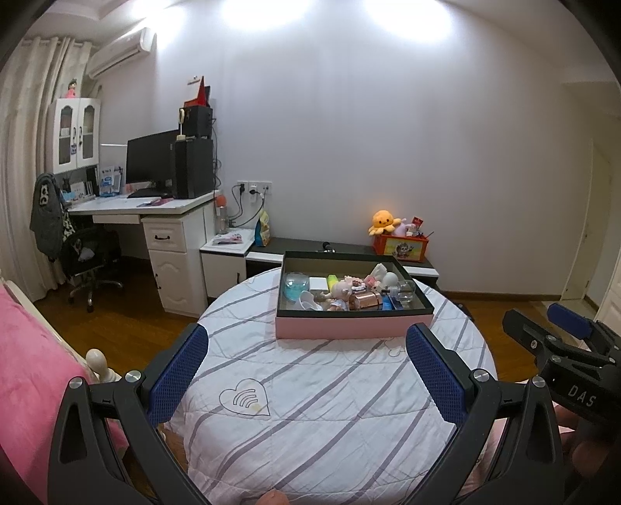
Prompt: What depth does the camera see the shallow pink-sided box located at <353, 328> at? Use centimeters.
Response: 38.0 centimeters.

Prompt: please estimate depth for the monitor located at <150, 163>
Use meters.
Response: 1.382 meters.

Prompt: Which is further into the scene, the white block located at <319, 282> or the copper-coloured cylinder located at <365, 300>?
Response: The white block.

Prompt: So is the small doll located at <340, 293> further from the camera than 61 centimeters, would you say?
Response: No.

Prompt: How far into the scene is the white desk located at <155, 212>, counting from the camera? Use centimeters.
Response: 112.2 centimeters.

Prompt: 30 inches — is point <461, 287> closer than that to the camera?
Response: No.

